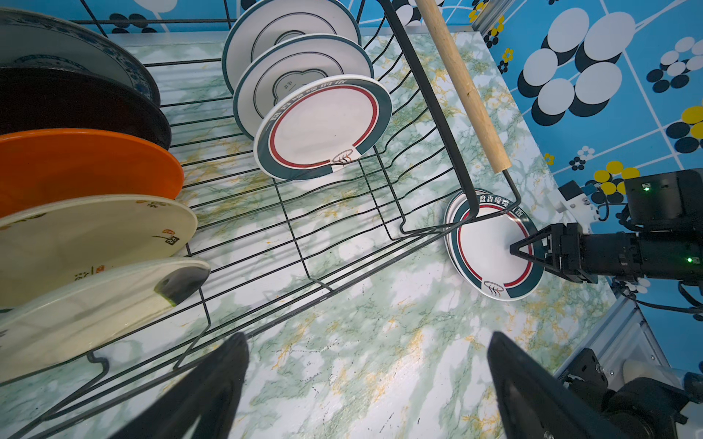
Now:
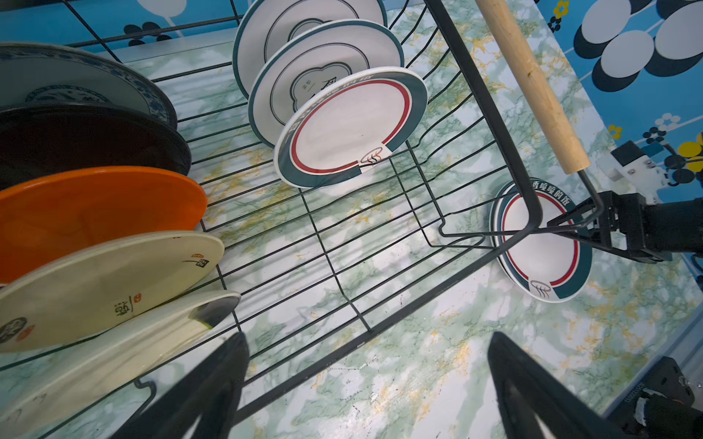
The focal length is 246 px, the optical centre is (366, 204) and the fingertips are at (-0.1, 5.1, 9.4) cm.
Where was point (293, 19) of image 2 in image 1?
[279, 29]
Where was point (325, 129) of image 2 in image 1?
[302, 126]
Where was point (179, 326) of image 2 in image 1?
[143, 298]
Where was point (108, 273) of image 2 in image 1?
[70, 239]
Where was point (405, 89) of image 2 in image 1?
[373, 97]
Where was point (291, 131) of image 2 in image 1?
[272, 120]
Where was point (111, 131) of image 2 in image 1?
[97, 102]
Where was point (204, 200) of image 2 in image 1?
[180, 176]
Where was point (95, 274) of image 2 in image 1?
[55, 239]
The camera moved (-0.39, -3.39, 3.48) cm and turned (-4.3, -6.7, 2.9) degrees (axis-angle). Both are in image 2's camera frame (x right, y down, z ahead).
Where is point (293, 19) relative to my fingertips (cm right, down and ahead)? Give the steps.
Same point in image 1: (279, 29)
Lens distortion: small
Without the rotation = (279, 29) rotated by (4.3, 6.7, -2.9) degrees = (297, 11)
Shift in y = 11 - 19 = -8 px, too small to triangulate
Estimated depth ~ 23.6 cm
Right of the camera ~ -7.1 cm
Down from the camera ~ -16.6 cm
From the fingertips = (right, down, depth) - fingertips = (-7.1, -16.6, 23.6) - (-0.1, 5.1, 9.4) = (-7.0, -21.7, 14.2) cm
Between the fingers? no
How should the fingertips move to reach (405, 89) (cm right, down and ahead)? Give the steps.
Same point in image 1: (373, 97)
Lens distortion: small, but non-square pixels can throw off triangulation
Estimated depth ~ 24.7 cm
Right of the camera ~ 3.8 cm
Down from the camera ~ -10.7 cm
From the fingertips = (right, down, depth) - fingertips = (3.8, -10.7, 24.7) - (-0.1, 5.1, 9.4) = (3.9, -15.8, 15.3) cm
Between the fingers? no
